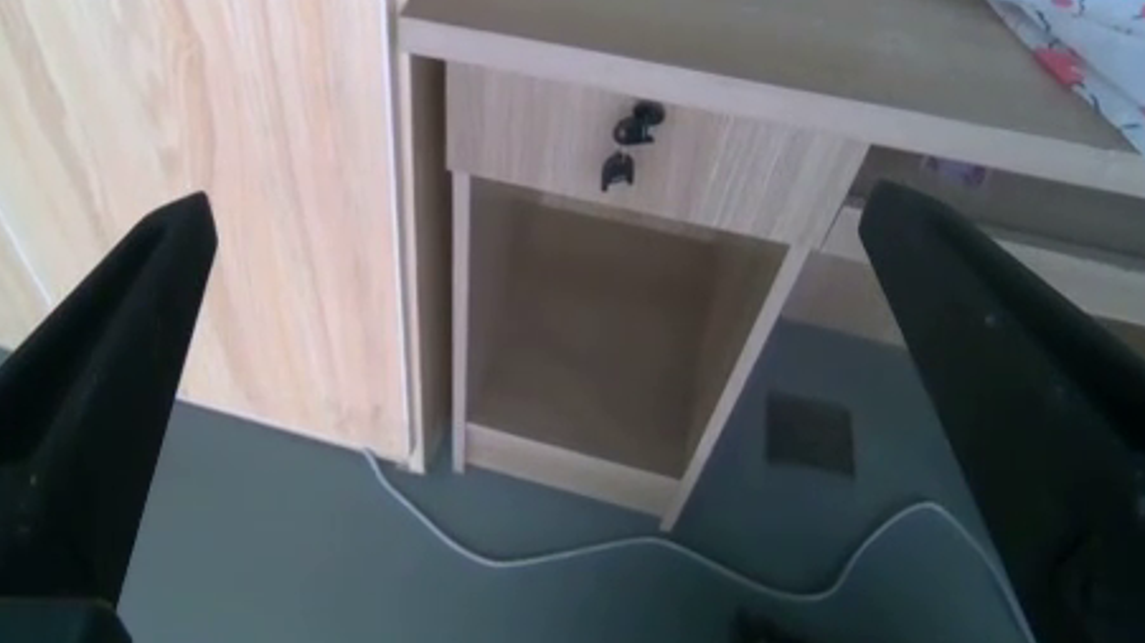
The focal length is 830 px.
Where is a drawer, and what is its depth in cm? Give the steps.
Pixel: (747, 176)
Endpoints: (448, 115), (844, 196)
Span in pixels = √((844 - 448)² + (196 - 115)²) = 404 px
Physical span ≈ 28.3 cm
Depth = focal length × physical span / span in pixels = 830 × 28.3 / 404 = 58.1 cm
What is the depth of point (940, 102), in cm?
50.4
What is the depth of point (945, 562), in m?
0.992
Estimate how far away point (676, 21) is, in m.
0.550
